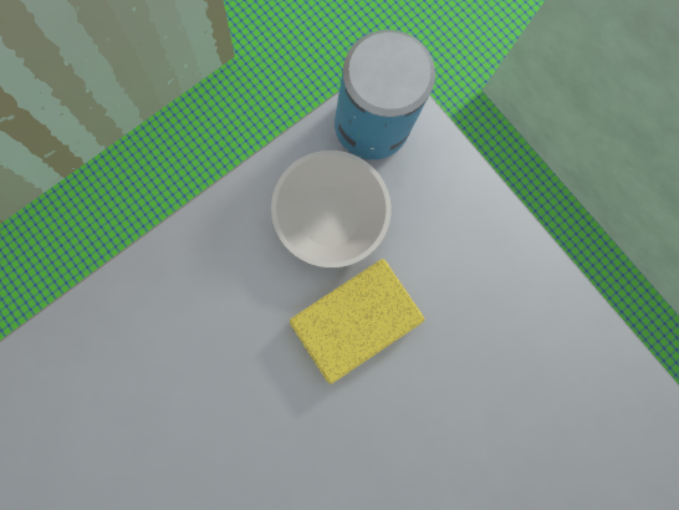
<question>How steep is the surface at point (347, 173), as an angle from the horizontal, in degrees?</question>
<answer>59°</answer>
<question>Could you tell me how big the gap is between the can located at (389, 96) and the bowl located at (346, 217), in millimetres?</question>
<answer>9 mm</answer>
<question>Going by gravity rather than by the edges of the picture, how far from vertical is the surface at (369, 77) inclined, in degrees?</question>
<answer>90°</answer>
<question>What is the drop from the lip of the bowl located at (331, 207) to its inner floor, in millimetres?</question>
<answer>33 mm</answer>
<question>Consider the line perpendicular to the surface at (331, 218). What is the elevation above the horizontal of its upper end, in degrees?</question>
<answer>90°</answer>
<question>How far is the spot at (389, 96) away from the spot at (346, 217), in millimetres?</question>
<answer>137 mm</answer>
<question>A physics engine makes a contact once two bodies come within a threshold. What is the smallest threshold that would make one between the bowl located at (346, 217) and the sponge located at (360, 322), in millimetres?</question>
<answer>9 mm</answer>
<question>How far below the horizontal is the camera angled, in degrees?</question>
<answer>81°</answer>
